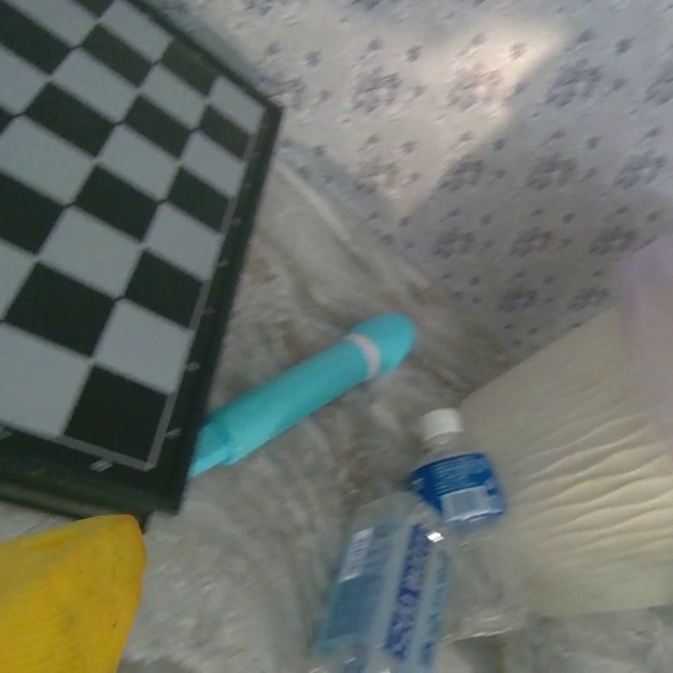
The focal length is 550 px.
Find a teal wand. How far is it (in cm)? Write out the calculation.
Position in the image: (306, 400)
Opposite edges: (284, 371), (309, 413)
Apparent span = sqrt((309 - 284)^2 + (413 - 371)^2) = 49 px
Actual span: about 3.2 cm
Depth = focal length * actual span / apparent span = 550 * 3.2 / 49 = 35.9 cm
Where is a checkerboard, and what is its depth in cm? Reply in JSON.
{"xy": [80, 279], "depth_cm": 26.8}
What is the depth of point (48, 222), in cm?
26.9
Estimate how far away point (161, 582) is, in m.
0.270
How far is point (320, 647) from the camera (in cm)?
30.0
